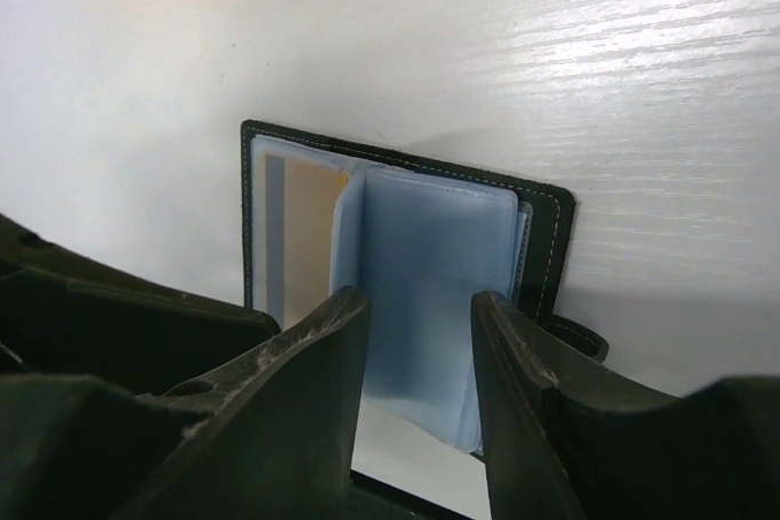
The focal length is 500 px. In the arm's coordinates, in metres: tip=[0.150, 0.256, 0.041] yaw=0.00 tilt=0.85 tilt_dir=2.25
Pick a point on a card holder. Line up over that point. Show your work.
Card holder: at (446, 232)
Going straight down, the gripper lands at: (463, 280)
Error right in the picture ~ -0.008 m
Error up in the picture ~ 0.016 m
Picture right, in the arm's axes = (cos(yaw), sin(yaw)) = (cos(0.00), sin(0.00)) = (1.000, 0.000)
Picture up, in the arm's axes = (-sin(yaw), cos(yaw)) = (0.000, 1.000)
Move = error right * picture right + error up * picture up = -0.008 * (1.000, 0.000) + 0.016 * (0.000, 1.000) = (-0.008, 0.016) m
Target = tip + move = (0.150, 0.256) + (-0.008, 0.016) = (0.142, 0.272) m
Length of the move = sqrt((-0.008)**2 + 0.016**2) = 0.018 m
Lined up before the move (within 0.02 m)? 0.018 < 0.02, so yes
